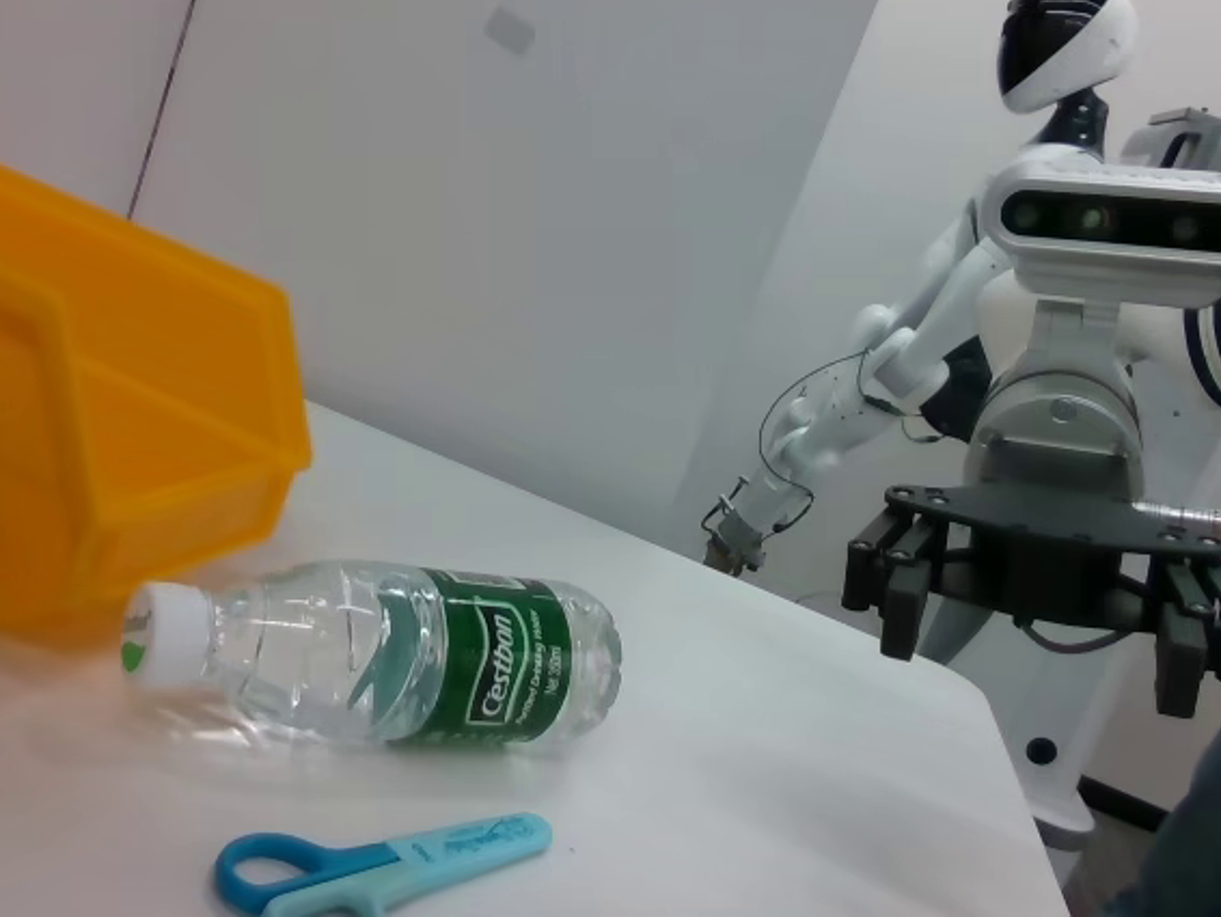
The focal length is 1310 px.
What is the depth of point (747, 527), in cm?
204.7
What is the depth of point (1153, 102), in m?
2.252
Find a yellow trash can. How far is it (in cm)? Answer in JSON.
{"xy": [130, 441], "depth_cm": 54.8}
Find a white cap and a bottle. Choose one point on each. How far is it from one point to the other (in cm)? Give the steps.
White cap: at (169, 624), depth ≈ 40.6 cm
Bottle: at (335, 648), depth ≈ 43.2 cm
Offset in the image plane ≈ 4.9 cm
Depth offset = 43.2 − 40.6 = 2.6 cm
Total distance = √(offset in the image plane² + depth offset²) = √(4.9² + 2.6²) = 5.5 cm
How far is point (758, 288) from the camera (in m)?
0.830
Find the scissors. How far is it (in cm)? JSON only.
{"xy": [369, 879], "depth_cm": 37.5}
